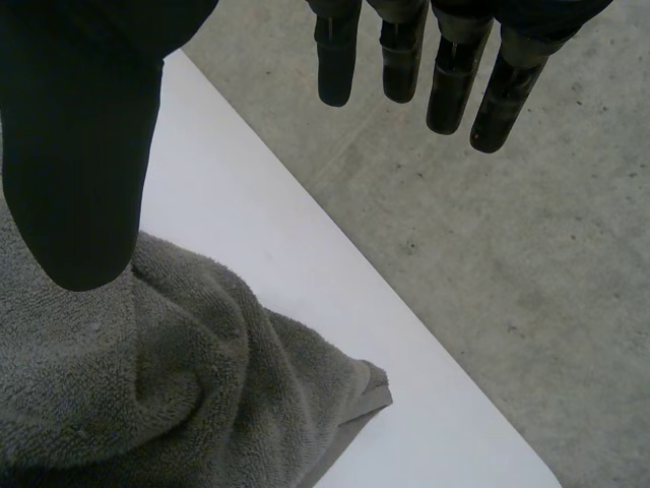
Hey, which is nearer the camera, the spot at pixel (250, 76) or the spot at pixel (442, 375)?
spot at pixel (442, 375)
Hey, which is nearer the camera, the spot at pixel (276, 73) or the spot at pixel (615, 373)?
spot at pixel (615, 373)
Hey, which is nearer the camera, the spot at pixel (583, 57) or the spot at pixel (399, 217)?
spot at pixel (583, 57)
Distance from camera to the spot at pixel (584, 353): does it exceed 50 inches? Write 1 for yes and 0 for no.
0
